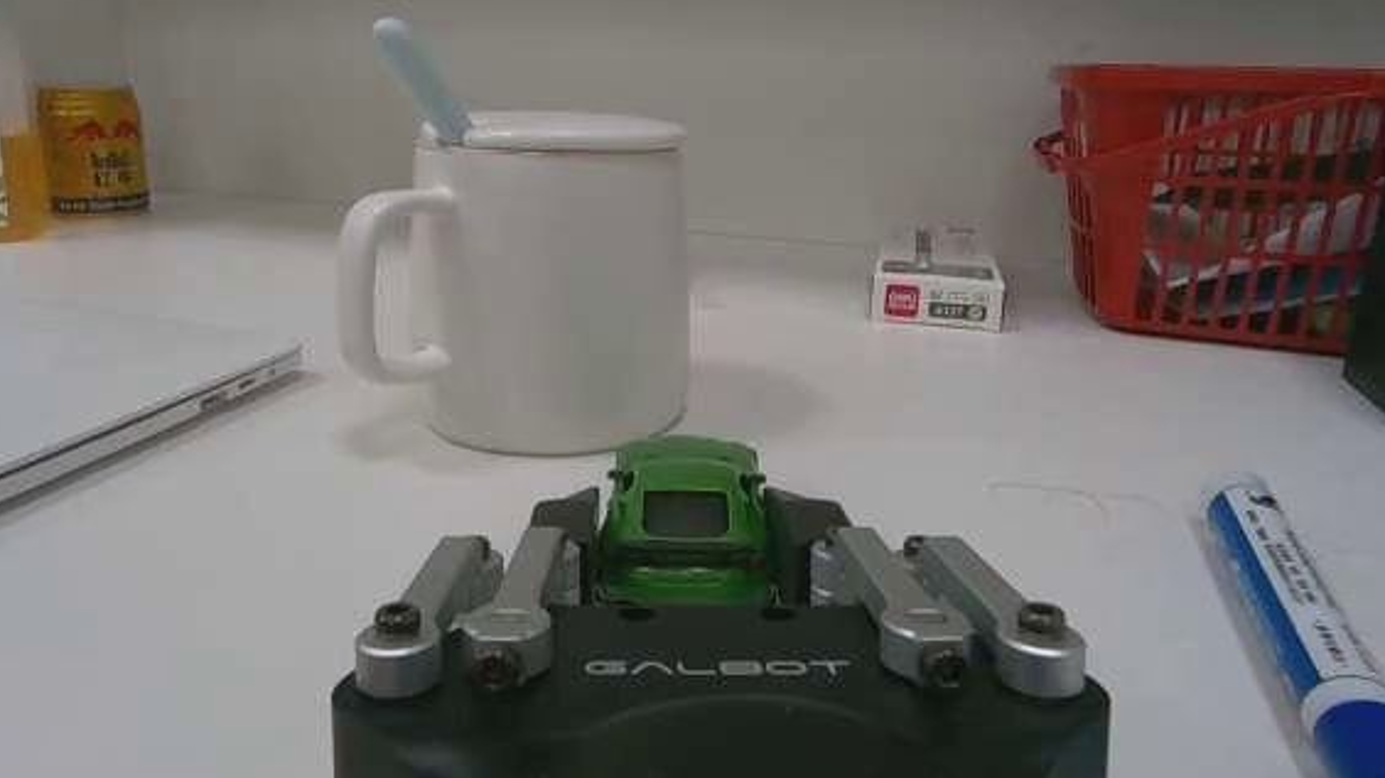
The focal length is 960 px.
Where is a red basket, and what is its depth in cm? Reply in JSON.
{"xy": [1224, 185], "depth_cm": 38.8}
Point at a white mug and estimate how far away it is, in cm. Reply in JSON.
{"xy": [546, 239], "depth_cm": 26.6}
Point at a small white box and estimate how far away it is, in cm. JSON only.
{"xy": [924, 288], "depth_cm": 43.6}
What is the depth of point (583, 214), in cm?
26.7
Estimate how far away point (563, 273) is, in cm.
26.9
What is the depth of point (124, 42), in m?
0.773
